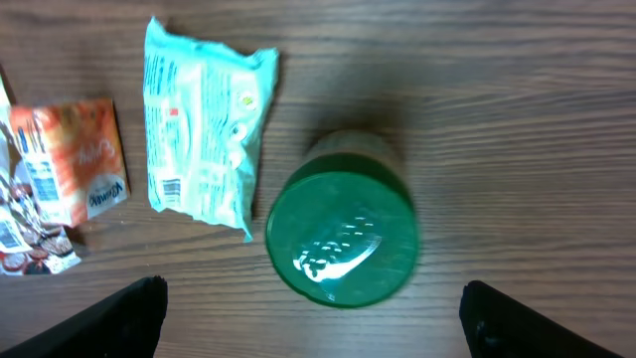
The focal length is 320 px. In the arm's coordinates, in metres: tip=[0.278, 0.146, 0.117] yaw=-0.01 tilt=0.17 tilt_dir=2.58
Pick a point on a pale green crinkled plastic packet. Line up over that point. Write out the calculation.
Pale green crinkled plastic packet: at (209, 85)
Going straight down, the gripper lands at: (329, 231)
Gap right in the image ≈ -0.075 m
Gap up in the image ≈ 0.052 m
Image right, in the arm's axes = (cos(yaw), sin(yaw)) = (cos(-0.01), sin(-0.01)) = (1.000, -0.010)
Image up, in the arm's axes = (-sin(yaw), cos(yaw)) = (0.010, 1.000)
Move = gap right * image right + gap up * image up = -0.075 * (1.000, -0.010) + 0.052 * (0.010, 1.000) = (-0.074, 0.053) m
Target = tip + move = (0.278, 0.146) + (-0.074, 0.053) = (0.204, 0.199) m
Distance to move = sqrt((-0.074)^2 + 0.053^2) = 0.091 m
Already lined up (within 0.02 m)? 0.091 >= 0.02, so no
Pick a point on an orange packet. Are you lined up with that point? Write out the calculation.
Orange packet: at (65, 134)
Going straight down, the gripper lands at: (329, 231)
Gap right in the image ≈ -0.160 m
Gap up in the image ≈ 0.025 m
Image right, in the arm's axes = (cos(yaw), sin(yaw)) = (cos(-0.01), sin(-0.01)) = (1.000, -0.010)
Image up, in the arm's axes = (-sin(yaw), cos(yaw)) = (0.010, 1.000)
Move = gap right * image right + gap up * image up = -0.160 * (1.000, -0.010) + 0.025 * (0.010, 1.000) = (-0.160, 0.027) m
Target = tip + move = (0.278, 0.146) + (-0.160, 0.027) = (0.118, 0.173) m
Distance to move = sqrt((-0.160)^2 + 0.027^2) = 0.162 m
Lined up (within 0.02 m)? 0.162 >= 0.02, so no
